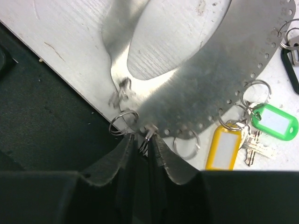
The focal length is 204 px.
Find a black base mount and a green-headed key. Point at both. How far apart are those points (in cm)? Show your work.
Black base mount: at (20, 121), depth ≈ 13.7 cm
Green-headed key: at (275, 121), depth ≈ 16.7 cm
Difference in the image plane ≈ 19.3 cm
Depth difference = 16.7 - 13.7 = 3.0 cm
Distance = √(difference in the image plane² + depth difference²) = √(19.3² + 3.0²) = 19.5 cm
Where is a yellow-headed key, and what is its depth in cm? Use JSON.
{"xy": [223, 148], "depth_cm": 16.2}
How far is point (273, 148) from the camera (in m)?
0.17
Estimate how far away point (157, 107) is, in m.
0.15
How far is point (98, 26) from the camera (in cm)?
14.0
